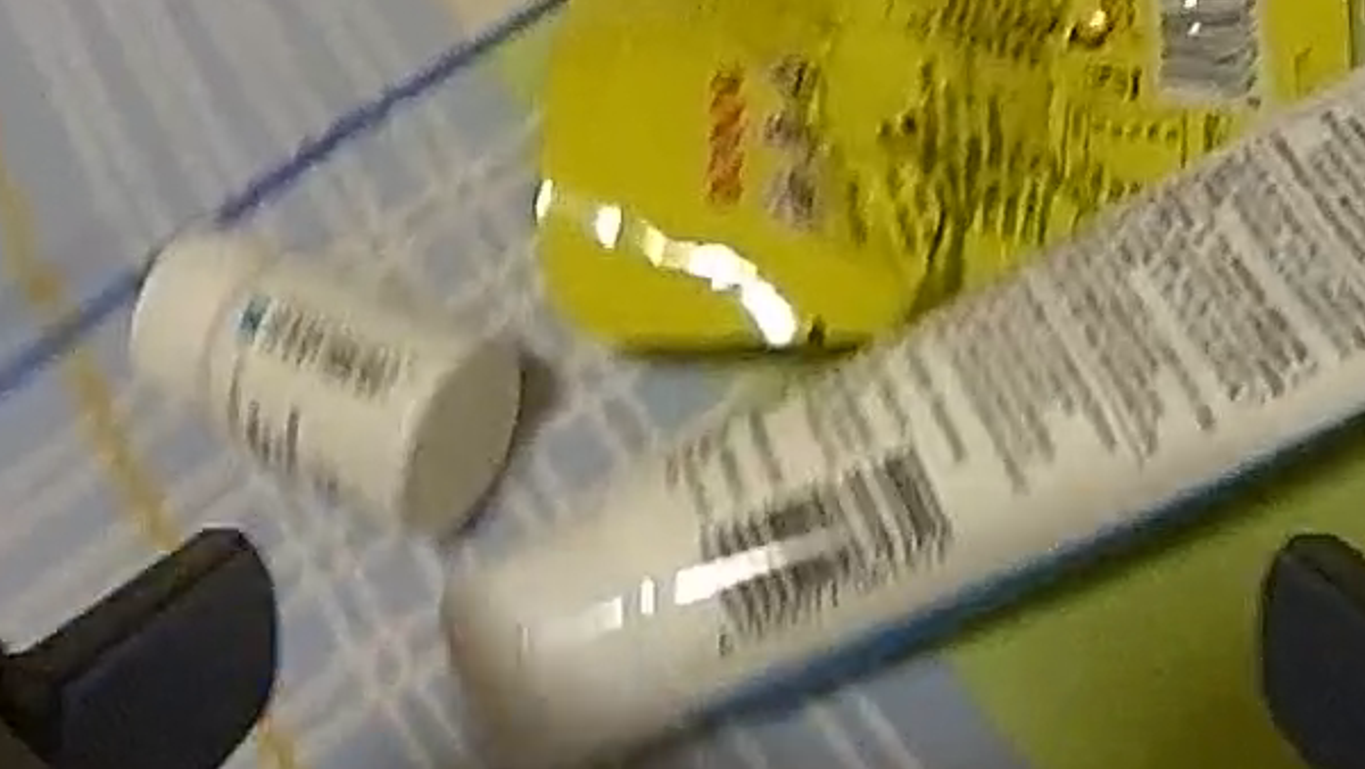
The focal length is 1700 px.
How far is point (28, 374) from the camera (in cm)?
22.5
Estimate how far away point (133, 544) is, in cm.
21.0
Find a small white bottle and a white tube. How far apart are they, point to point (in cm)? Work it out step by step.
Small white bottle: at (328, 381), depth ~ 19.1 cm
White tube: at (1033, 403), depth ~ 17.2 cm
Offset in the image plane ~ 7.8 cm
Depth offset = 19.1 - 17.2 = 1.9 cm
Distance = sqrt(offset in the image plane**2 + depth offset**2) = sqrt(7.8**2 + 1.9**2) = 8.0 cm
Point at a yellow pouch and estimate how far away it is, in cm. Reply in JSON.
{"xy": [897, 108], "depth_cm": 20.8}
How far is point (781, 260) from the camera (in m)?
0.197
